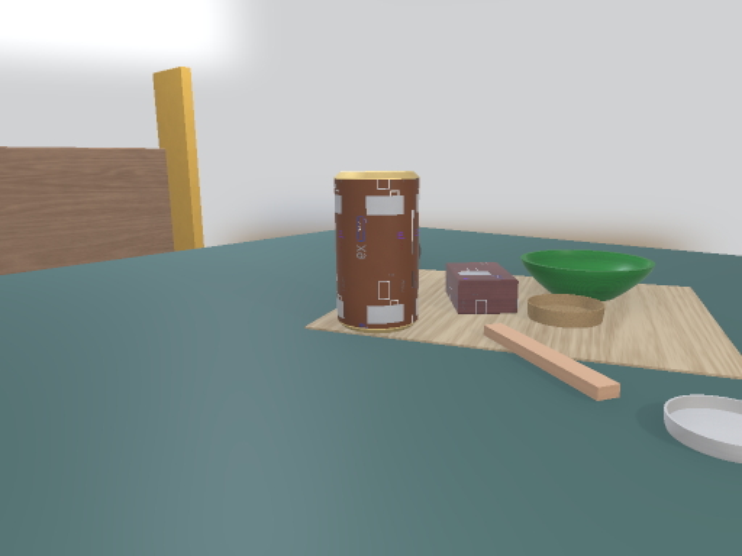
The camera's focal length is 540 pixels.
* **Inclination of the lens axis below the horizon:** 12°
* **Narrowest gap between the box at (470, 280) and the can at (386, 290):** 4 cm
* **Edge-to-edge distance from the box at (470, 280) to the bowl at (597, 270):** 2 cm
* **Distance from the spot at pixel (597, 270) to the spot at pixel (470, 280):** 18 cm
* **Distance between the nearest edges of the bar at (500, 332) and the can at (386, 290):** 5 cm
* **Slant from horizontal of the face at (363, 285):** 90°
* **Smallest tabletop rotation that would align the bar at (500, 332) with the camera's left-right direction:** 72°
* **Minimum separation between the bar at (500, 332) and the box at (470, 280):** 5 cm
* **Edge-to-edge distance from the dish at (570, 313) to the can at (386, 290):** 9 cm
